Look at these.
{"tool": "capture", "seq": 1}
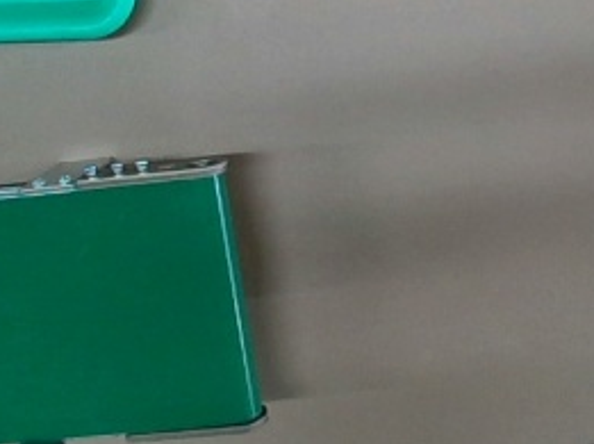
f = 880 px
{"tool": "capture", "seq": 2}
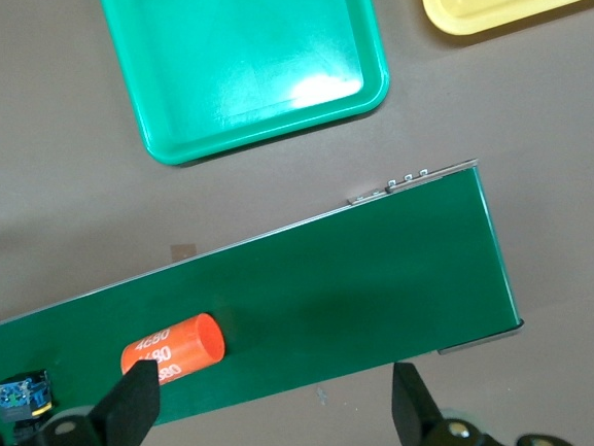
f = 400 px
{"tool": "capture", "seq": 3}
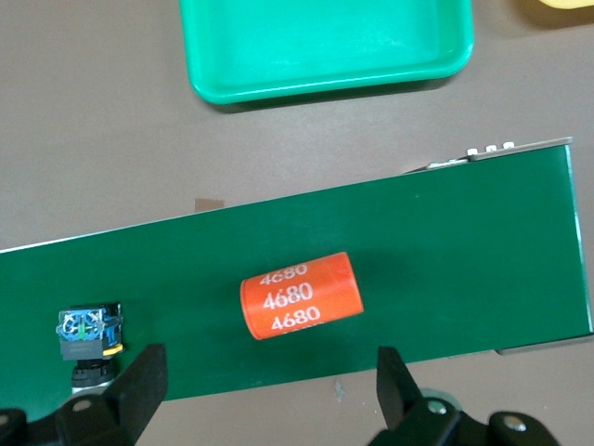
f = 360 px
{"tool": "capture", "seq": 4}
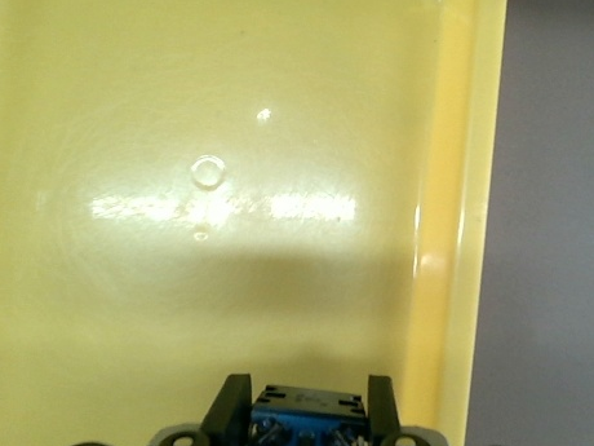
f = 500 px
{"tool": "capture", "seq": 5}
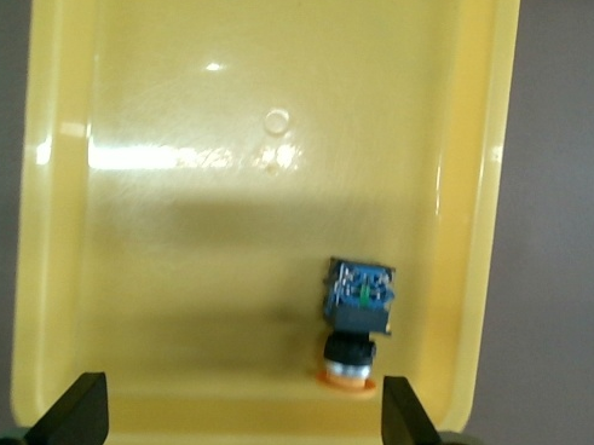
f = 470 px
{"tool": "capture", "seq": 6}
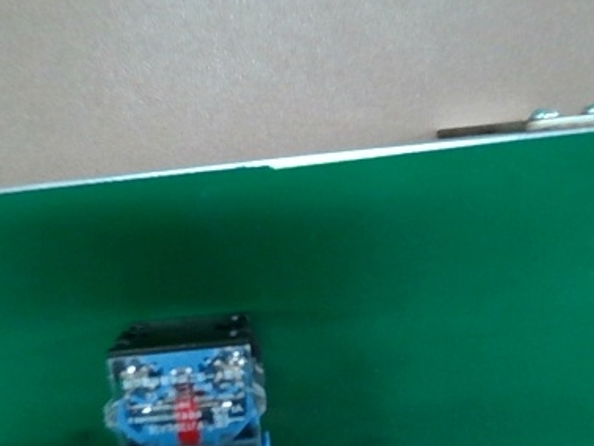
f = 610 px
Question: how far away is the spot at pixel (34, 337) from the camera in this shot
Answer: Looks like 15.6cm.

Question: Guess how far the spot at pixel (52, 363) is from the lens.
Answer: Around 15.7cm.

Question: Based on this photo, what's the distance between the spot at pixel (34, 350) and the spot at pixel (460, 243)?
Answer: That's roughly 11.6cm.

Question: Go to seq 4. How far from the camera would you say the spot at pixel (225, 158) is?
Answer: That's 24.9cm.

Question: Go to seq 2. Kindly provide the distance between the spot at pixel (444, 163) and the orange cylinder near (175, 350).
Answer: 31.5cm or so.

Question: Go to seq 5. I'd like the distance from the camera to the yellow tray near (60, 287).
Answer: Maybe 25.6cm.

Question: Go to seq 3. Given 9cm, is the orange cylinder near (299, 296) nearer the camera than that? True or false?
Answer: false

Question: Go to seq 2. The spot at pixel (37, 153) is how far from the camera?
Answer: I'd estimate 45.1cm.

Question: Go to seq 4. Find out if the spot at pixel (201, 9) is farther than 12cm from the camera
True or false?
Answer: true

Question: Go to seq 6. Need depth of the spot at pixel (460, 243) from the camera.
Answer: Roughly 16.2cm.

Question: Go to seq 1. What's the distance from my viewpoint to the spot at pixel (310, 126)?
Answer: I'd estimate 54.4cm.

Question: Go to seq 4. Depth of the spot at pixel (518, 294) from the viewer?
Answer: Looks like 25.7cm.

